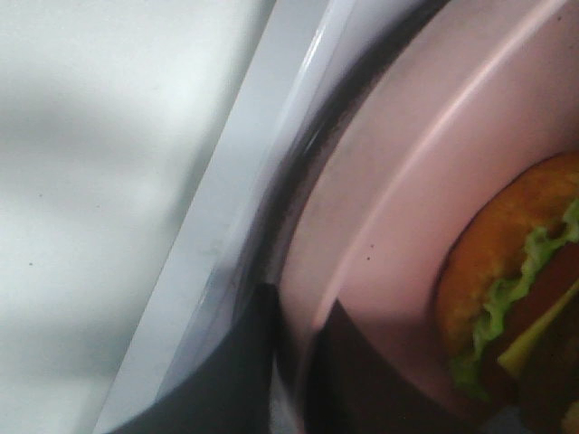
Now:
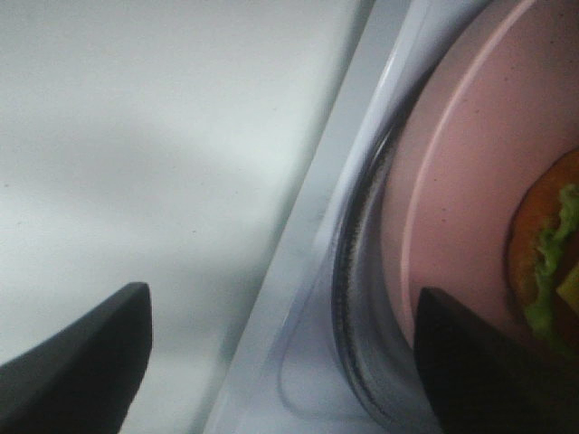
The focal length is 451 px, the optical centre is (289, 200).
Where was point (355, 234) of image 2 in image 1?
[265, 275]
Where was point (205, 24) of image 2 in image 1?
out of view
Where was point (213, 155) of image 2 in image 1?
[55, 153]
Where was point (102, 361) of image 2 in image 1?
on the gripper
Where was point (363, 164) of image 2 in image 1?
[276, 177]
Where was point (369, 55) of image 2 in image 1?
[285, 20]
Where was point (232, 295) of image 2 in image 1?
[96, 343]
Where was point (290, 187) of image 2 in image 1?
[177, 196]
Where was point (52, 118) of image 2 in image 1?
out of view
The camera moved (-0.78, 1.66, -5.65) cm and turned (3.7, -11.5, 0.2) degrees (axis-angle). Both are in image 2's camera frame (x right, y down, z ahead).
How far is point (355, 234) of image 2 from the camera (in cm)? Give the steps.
In image 1: (265, 275)
Lens distortion: small
Corrected for the turn = (265, 275) rotated by (-3.7, 11.5, -0.2) degrees = (357, 306)
Shift in y = 306 - 234 = 72 px
Pixels from centre = 306 - 200 = 106 px
Depth = (focal length * move down - pixels from centre * move ahead) / shift = (451 * 1.66 - 106 * (-5.65)) / 72 = (748.66 - (-598.9)) / 72 = 1347.56 / 72 = 18.7 cm
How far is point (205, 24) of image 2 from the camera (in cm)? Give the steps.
In image 1: out of view, so can't triangulate
Depth: about 19.6 cm
